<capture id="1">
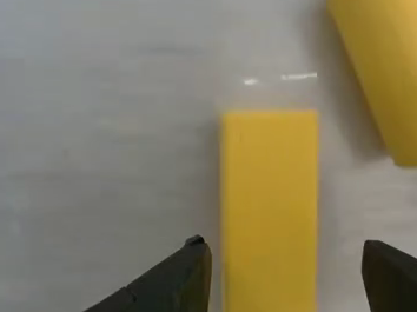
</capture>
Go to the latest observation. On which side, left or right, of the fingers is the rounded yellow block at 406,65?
Right
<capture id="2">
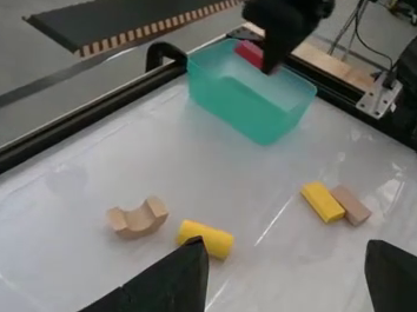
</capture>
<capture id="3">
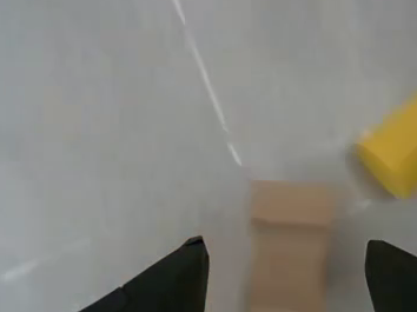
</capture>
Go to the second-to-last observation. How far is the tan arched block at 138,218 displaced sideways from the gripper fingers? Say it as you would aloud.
Left by fourteen centimetres
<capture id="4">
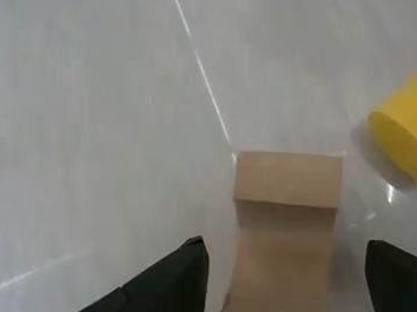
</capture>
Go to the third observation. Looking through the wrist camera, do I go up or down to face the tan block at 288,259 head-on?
Down
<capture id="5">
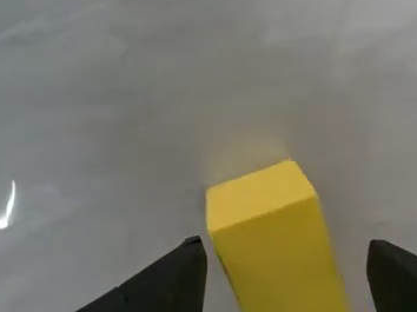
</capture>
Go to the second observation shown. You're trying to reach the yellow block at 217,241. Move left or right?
Left
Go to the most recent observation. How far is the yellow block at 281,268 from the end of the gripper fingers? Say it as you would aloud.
One centimetre
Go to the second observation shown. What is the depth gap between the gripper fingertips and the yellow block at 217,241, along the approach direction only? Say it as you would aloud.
Twenty-seven centimetres
